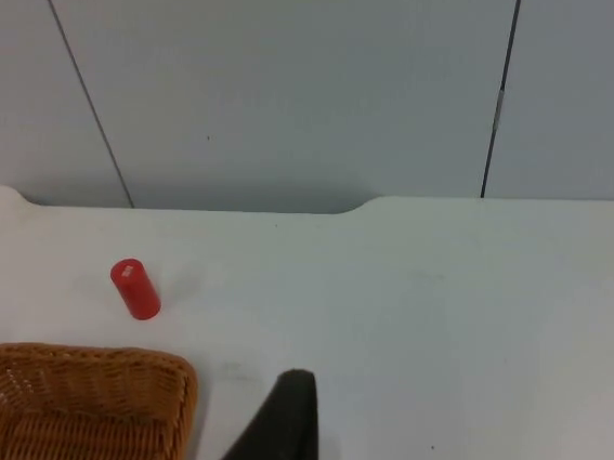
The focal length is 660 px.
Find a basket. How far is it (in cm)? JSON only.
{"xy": [94, 414], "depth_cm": 55.0}
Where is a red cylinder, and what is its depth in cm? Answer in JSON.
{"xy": [128, 276], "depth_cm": 57.4}
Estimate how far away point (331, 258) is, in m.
0.663
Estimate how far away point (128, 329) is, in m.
0.613
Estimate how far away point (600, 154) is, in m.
0.657
